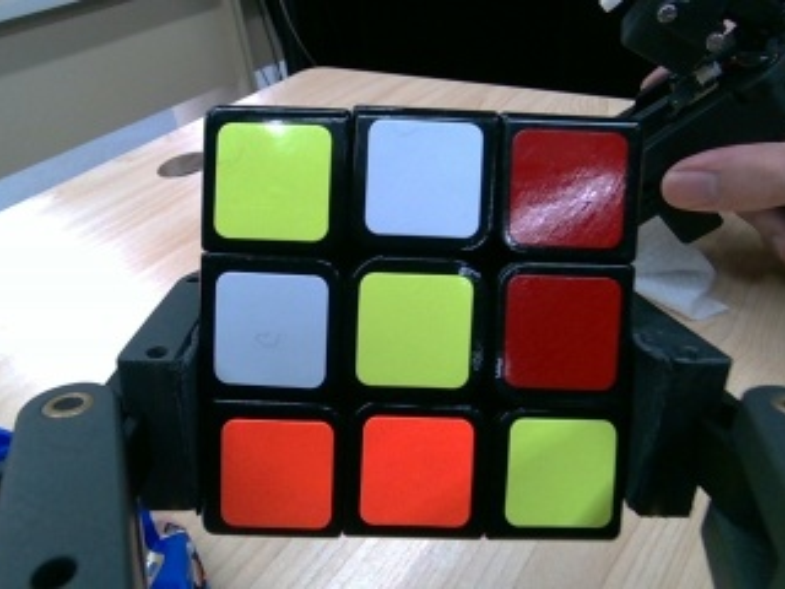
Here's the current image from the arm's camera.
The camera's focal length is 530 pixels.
Can I get the width of the puzzle cube at (415, 322)? Answer in cm. 6.0 cm
How far is the puzzle cube at (415, 322) from where the picture was taken? Answer in cm. 7.5 cm
